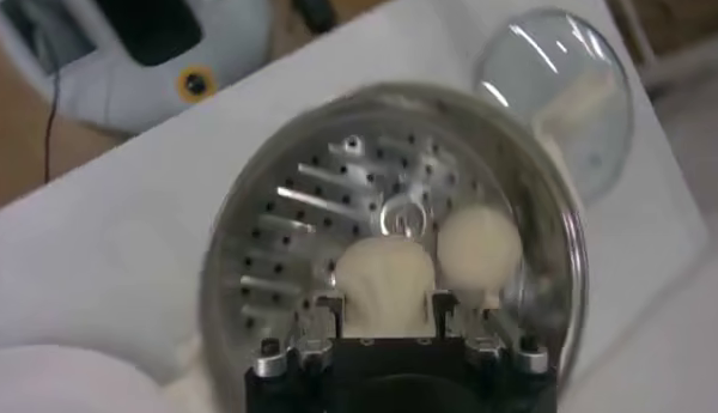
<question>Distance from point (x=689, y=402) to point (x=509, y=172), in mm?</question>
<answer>435 mm</answer>
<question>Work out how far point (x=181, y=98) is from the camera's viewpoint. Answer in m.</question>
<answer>0.93 m</answer>
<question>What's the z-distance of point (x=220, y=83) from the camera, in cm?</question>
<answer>95 cm</answer>
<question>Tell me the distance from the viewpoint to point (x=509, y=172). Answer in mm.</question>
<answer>336 mm</answer>
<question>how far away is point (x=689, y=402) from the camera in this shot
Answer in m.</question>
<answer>0.49 m</answer>
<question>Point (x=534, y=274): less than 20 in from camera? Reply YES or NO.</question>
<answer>YES</answer>
